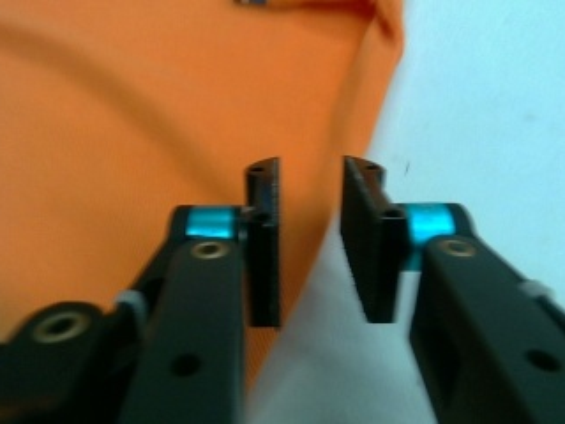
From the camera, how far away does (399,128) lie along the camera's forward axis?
0.15 meters

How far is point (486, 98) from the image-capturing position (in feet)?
0.50

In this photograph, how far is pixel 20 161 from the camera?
157mm

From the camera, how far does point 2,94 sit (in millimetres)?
176

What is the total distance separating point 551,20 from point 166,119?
17.5cm

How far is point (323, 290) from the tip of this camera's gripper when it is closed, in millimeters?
20

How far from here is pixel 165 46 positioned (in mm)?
181

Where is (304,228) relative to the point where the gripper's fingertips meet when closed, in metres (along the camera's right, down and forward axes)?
(-0.001, -0.001, 0.010)

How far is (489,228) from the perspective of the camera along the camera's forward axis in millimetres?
125

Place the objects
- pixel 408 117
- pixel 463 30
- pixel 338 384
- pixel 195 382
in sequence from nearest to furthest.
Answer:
pixel 195 382 → pixel 338 384 → pixel 408 117 → pixel 463 30

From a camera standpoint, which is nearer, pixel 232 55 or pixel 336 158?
pixel 336 158

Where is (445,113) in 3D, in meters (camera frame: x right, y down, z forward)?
(0.064, -0.038, 0.149)

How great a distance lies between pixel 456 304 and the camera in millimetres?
60

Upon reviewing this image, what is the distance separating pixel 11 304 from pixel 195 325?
0.320 feet

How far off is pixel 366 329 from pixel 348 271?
18mm

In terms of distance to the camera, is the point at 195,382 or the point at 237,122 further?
the point at 237,122

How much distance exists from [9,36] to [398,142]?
0.20 m

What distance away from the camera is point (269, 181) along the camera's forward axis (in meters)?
0.10

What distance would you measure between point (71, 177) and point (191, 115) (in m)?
0.05

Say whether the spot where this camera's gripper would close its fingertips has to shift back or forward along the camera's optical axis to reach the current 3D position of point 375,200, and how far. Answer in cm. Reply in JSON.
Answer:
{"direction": "back", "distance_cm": 2.5}

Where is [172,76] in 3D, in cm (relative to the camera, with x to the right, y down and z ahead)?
(-4.9, -6.0, 17.0)

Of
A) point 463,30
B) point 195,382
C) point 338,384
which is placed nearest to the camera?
point 195,382

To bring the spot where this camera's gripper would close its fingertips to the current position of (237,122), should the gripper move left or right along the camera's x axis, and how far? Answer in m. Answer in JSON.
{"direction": "left", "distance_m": 0.026}

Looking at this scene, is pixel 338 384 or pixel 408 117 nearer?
pixel 338 384

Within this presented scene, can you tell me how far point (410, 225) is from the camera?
0.08 metres

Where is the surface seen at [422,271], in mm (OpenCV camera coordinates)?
(27, 12, 75)

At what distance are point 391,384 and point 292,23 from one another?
157 mm
